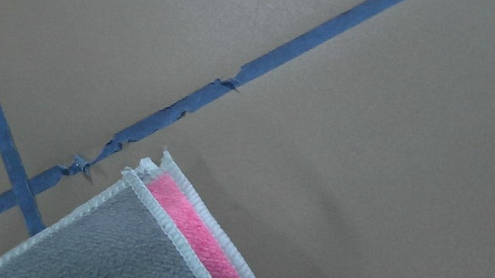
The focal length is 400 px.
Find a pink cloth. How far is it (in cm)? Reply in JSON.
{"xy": [164, 189], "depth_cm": 20.9}
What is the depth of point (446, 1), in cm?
21.8
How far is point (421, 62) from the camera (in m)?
0.212
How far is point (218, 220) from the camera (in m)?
0.206
